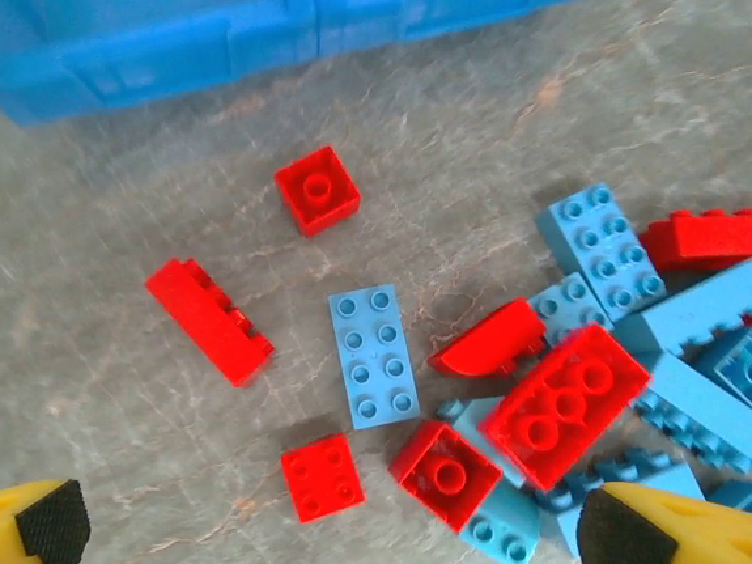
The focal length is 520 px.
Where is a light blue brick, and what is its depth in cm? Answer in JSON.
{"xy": [381, 393], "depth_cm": 23.7}
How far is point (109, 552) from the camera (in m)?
0.244
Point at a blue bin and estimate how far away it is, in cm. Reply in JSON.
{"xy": [50, 59], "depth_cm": 21.9}
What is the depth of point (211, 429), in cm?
25.3
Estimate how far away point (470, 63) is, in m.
0.283
